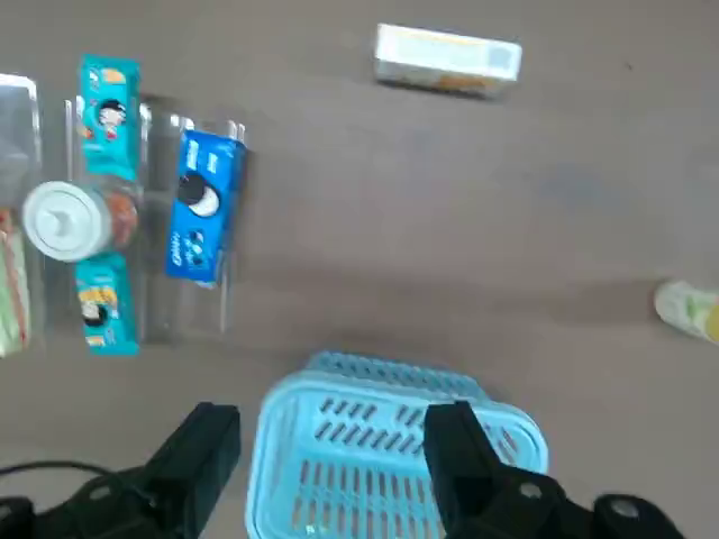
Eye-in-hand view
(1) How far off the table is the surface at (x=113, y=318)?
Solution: Its height is 4.9 inches.
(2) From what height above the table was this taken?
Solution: The camera is at 23.8 inches.
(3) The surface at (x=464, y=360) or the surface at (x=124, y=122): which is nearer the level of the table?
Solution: It's the surface at (x=464, y=360).
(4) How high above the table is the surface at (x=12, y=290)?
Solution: Its height is 6.5 inches.
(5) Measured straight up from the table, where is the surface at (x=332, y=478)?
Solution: Its height is 1.7 inches.
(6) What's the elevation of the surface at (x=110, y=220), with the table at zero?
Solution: Its height is 6.1 inches.
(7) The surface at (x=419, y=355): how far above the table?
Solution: Its height is 0.0 inches.
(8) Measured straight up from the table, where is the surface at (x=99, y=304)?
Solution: Its height is 4.9 inches.
